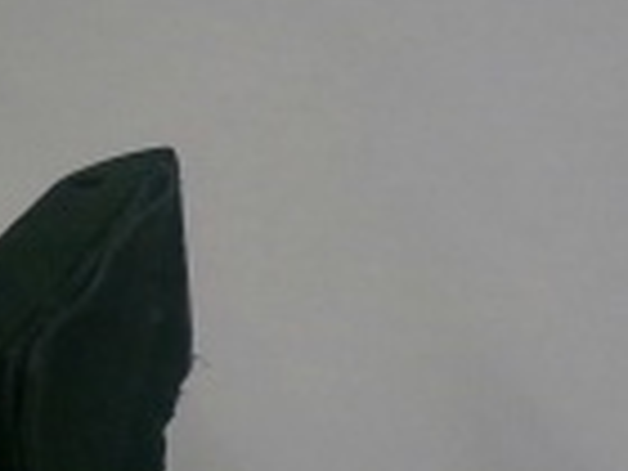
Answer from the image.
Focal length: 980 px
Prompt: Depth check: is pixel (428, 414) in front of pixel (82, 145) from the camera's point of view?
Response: yes

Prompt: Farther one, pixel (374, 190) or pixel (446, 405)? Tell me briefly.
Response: Probably pixel (374, 190).

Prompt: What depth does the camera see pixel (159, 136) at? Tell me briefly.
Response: Its depth is about 9.5 inches.

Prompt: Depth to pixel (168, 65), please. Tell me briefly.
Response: 10.3 inches from the camera.

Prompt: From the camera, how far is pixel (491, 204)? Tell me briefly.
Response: The camera is 9.9 inches from pixel (491, 204).

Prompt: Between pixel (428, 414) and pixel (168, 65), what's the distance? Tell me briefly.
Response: I get 4.6 inches.

